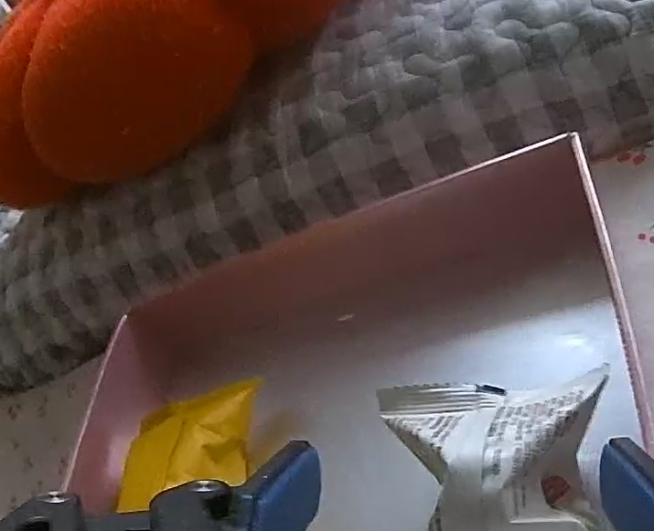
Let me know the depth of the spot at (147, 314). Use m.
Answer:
~0.36 m
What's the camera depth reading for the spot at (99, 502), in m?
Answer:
~0.30 m
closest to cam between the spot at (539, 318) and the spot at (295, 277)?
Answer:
the spot at (539, 318)
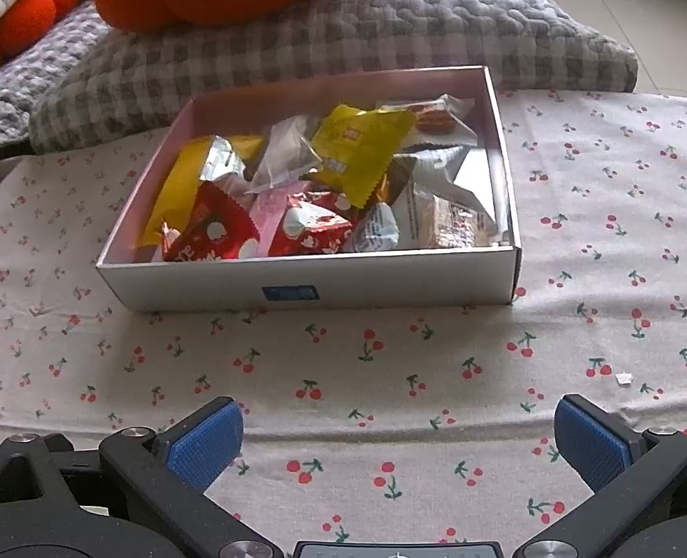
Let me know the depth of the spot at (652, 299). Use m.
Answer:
~0.26 m
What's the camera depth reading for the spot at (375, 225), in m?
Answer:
~0.29 m
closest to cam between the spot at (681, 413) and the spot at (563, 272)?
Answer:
the spot at (681, 413)
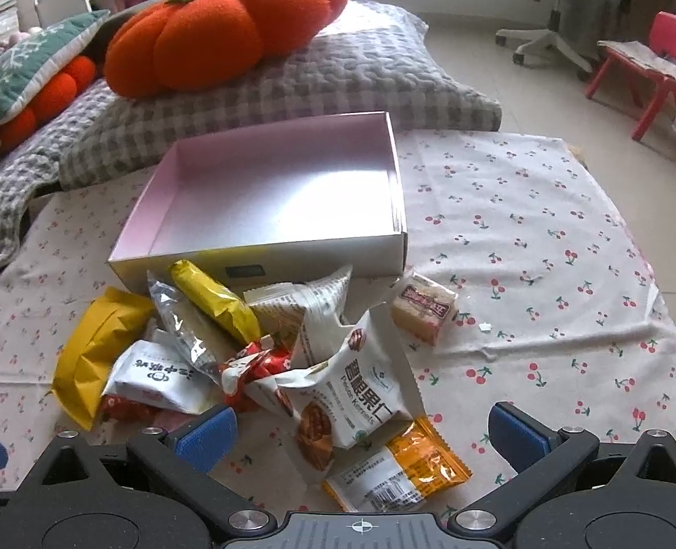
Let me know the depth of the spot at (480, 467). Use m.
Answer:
~0.20 m
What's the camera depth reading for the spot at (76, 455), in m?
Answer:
~0.07 m
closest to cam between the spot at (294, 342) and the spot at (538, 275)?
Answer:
the spot at (294, 342)
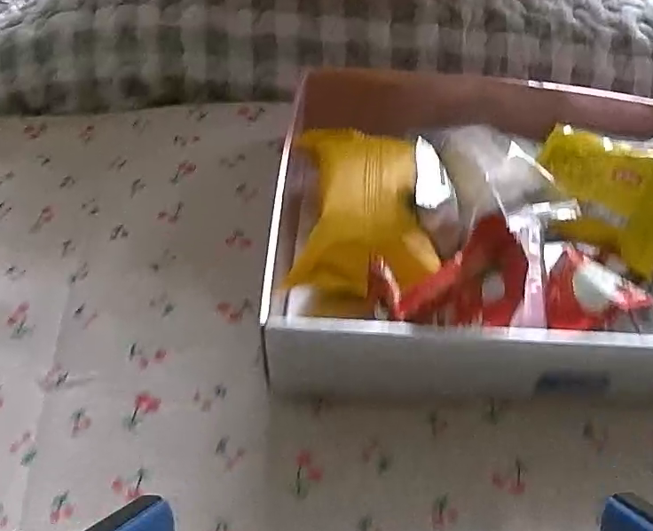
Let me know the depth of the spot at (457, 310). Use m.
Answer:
~0.24 m
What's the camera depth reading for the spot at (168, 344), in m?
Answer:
~0.29 m
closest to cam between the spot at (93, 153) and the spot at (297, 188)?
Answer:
the spot at (297, 188)
